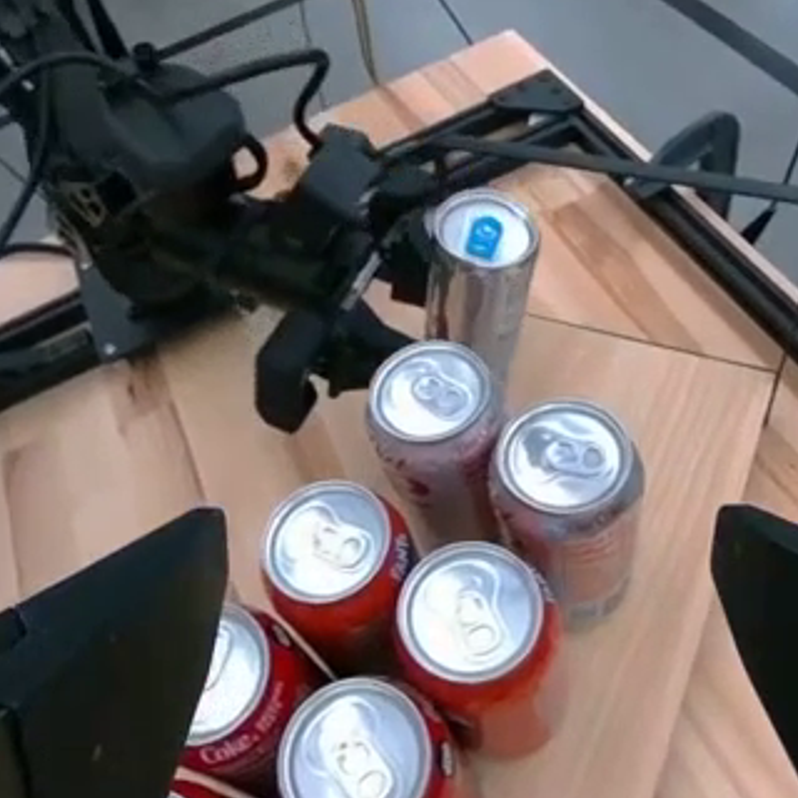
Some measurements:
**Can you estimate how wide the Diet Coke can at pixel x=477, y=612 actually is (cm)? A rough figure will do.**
Looks like 6 centimeters.

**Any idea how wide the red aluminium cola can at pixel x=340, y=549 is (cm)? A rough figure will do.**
About 6 centimeters.

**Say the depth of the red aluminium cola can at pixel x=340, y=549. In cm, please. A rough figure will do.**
Depth: 33 centimeters.

